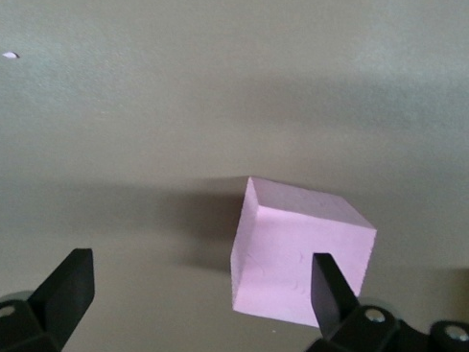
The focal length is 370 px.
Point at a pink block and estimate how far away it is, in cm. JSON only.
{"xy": [291, 222], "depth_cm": 18.9}
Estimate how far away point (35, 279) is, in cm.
25.1
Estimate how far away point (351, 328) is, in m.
0.099
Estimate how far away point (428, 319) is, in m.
0.264
